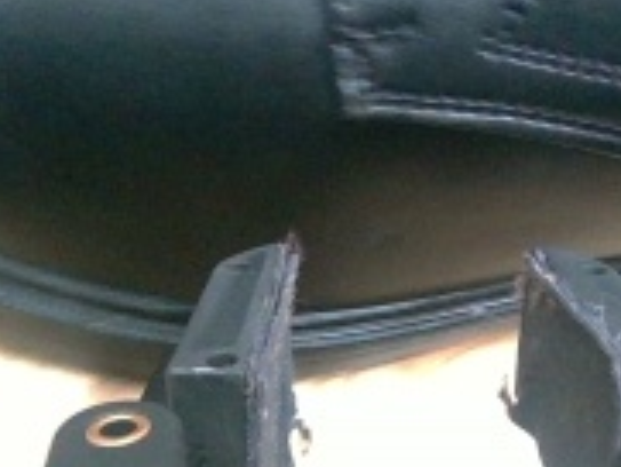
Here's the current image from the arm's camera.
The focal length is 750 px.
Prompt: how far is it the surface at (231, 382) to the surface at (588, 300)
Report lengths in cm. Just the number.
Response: 4

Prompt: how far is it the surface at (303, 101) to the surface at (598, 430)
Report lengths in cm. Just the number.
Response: 6

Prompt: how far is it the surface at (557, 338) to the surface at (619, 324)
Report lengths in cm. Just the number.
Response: 1

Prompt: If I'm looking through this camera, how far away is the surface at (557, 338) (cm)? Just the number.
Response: 9

